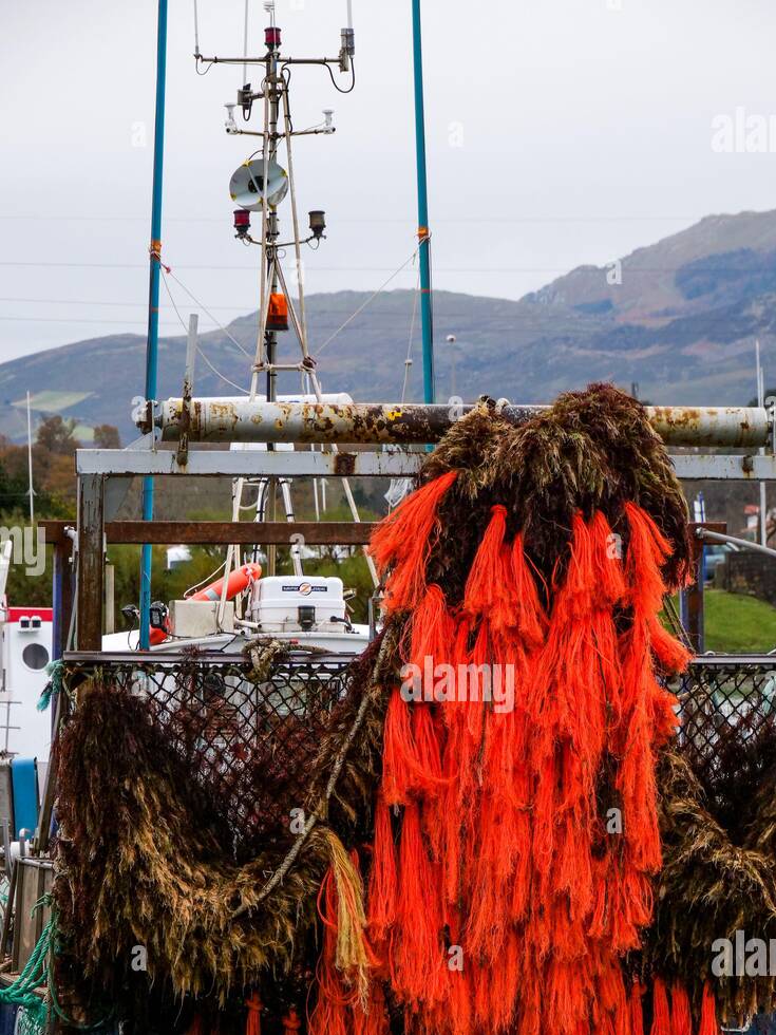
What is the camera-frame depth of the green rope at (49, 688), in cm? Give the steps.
Opposite edges: (58, 659), (45, 710)
Actual size across the view ~ 22.1 cm
Apparent size = sqrt((58 - 45)**2 + (710 - 659)**2) = 53 px
Focal length ~ 4080 px
Depth = focal length * actual size / apparent size = 4080 * 22.1 / 53 = 1701.3 cm
